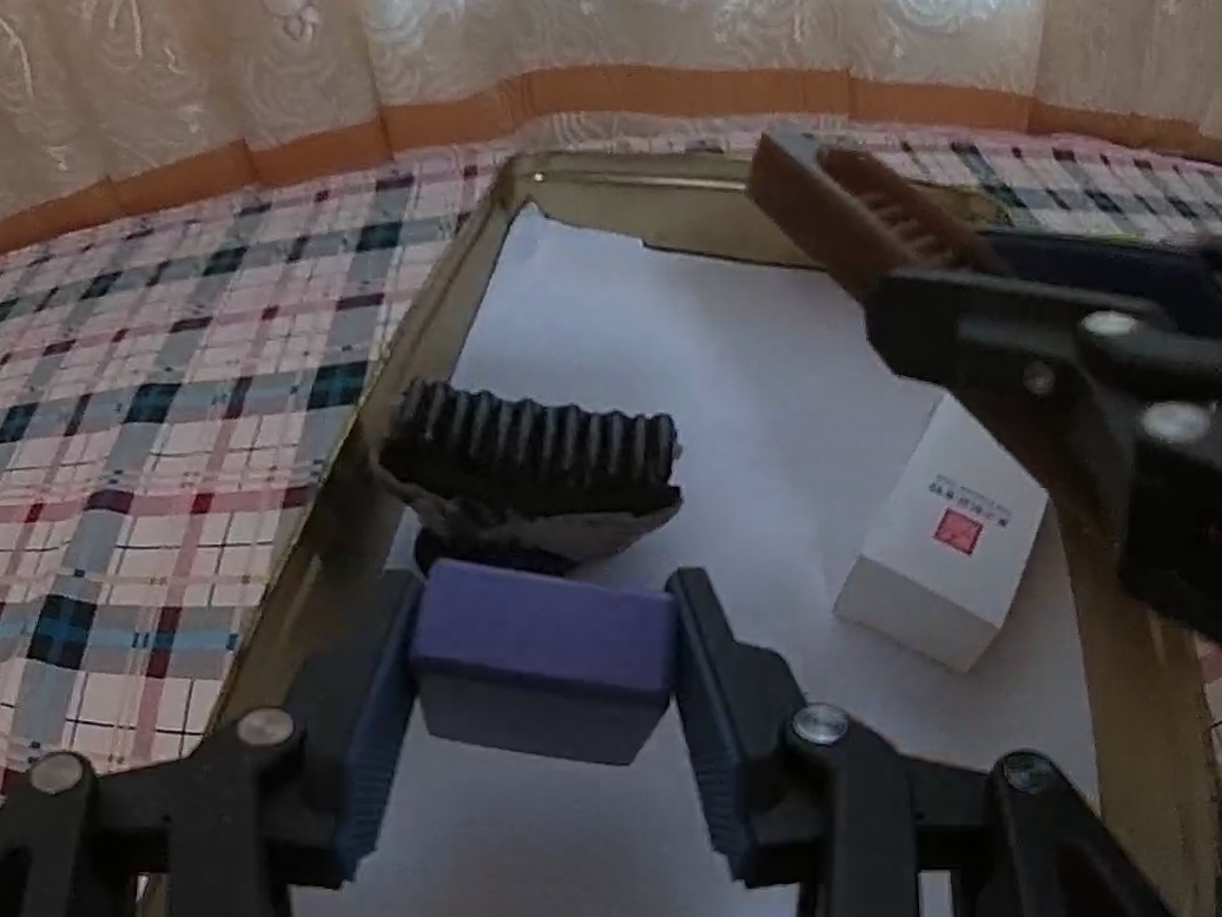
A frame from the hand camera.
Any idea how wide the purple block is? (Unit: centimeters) 3.7 cm.
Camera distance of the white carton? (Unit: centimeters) 14.7 cm.
